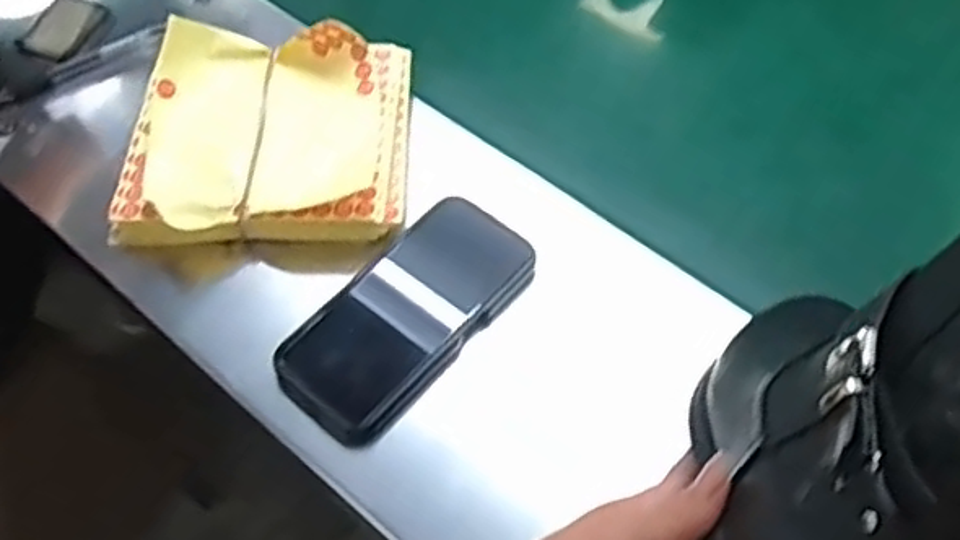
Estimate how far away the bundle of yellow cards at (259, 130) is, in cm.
62.3
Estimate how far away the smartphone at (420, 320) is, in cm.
56.4
